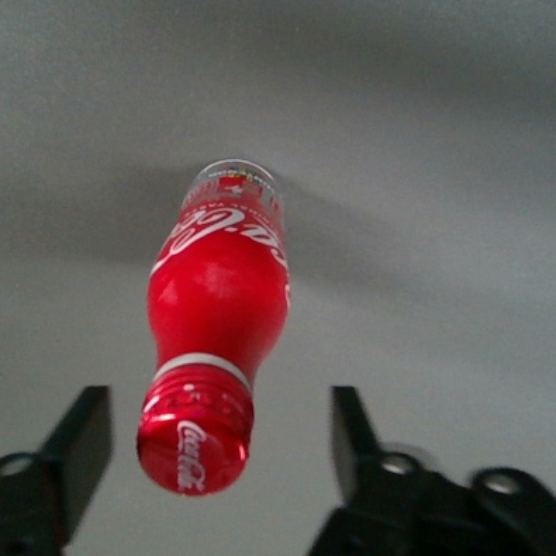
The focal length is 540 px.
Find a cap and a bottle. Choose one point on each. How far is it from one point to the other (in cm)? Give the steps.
Cap: at (194, 427), depth: about 12.2 cm
Bottle: at (220, 289), depth: about 16.1 cm
Offset across the image: about 2.7 cm
Depth offset = 16.1 - 12.2 = 3.9 cm
Total distance = sqrt(offset across the image^2 + depth offset^2) = sqrt(2.7^2 + 3.9^2) = 4.7 cm
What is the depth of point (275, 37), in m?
0.261
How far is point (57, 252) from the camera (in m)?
0.302
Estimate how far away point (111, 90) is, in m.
0.272
